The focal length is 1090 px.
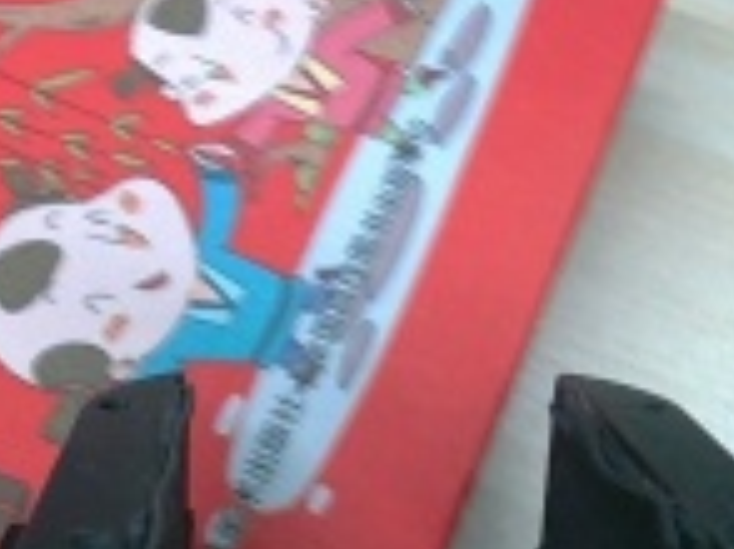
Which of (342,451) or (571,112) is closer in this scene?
(342,451)

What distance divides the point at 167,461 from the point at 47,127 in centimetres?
6.8

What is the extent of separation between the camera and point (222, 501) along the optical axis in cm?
11.1

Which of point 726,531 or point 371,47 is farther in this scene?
point 371,47

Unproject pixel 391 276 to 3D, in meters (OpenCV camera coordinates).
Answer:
(0.003, 0.000, 0.125)

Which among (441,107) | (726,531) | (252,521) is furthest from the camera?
(441,107)

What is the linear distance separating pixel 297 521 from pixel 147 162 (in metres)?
0.05

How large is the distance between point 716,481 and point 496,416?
41 millimetres

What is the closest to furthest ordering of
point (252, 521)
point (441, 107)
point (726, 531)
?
point (726, 531), point (252, 521), point (441, 107)

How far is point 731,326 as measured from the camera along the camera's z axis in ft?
0.50

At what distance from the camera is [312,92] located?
136 mm

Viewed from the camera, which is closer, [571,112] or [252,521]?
[252,521]

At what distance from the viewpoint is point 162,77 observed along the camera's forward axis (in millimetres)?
136

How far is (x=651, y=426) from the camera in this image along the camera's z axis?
88 millimetres

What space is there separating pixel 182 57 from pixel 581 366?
0.07 metres

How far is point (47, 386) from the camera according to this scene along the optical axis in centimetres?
11.6

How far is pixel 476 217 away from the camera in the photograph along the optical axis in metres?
0.13

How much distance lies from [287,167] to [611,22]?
0.05 metres

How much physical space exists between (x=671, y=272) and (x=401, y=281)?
0.164ft

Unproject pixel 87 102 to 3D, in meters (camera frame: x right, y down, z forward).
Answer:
(-0.035, -0.021, 0.134)

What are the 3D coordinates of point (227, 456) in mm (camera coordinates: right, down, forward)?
(-15, 19, 114)

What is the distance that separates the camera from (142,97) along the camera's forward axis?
0.14 m

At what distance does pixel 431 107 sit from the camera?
0.14m
